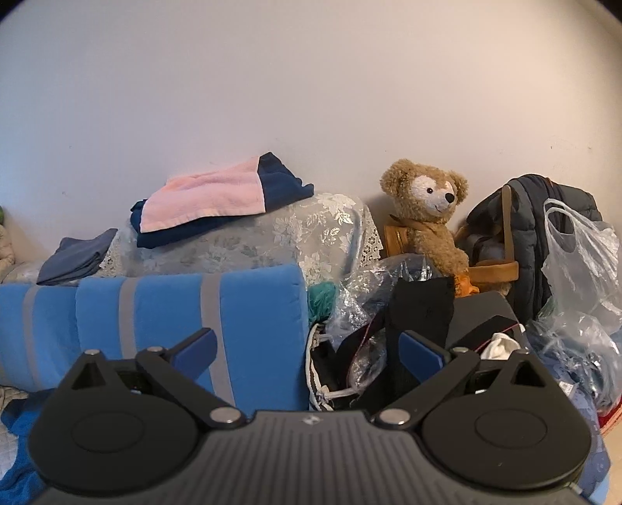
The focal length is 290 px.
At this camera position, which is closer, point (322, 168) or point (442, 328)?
point (442, 328)

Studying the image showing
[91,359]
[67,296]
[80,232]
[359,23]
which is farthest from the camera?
[80,232]

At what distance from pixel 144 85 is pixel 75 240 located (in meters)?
0.57

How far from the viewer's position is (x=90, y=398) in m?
0.05

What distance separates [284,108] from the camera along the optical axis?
75.9 cm

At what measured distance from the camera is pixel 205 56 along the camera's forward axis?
670 millimetres

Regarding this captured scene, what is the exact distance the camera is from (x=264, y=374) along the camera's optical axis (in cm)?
58.0

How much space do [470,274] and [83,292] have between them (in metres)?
0.97

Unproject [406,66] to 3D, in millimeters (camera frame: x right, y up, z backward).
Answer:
(315, 631, -739)

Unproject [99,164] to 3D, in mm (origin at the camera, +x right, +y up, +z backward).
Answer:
(-690, 321, -730)

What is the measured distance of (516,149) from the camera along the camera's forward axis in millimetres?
863

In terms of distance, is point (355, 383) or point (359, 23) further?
point (359, 23)

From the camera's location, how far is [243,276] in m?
0.61

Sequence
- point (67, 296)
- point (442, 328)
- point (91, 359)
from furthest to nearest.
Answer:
point (67, 296) > point (442, 328) > point (91, 359)

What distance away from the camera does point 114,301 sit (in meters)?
0.56

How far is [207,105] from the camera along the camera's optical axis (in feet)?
2.39

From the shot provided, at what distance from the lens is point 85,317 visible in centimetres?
55.1

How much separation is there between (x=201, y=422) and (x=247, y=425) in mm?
11

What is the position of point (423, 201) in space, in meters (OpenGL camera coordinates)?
(0.300, 0.159, -0.705)

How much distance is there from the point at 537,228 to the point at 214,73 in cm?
100.5

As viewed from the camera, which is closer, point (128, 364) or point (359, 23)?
point (128, 364)

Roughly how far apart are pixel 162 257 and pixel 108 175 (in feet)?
1.33

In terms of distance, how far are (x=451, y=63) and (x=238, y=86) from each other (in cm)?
72.5
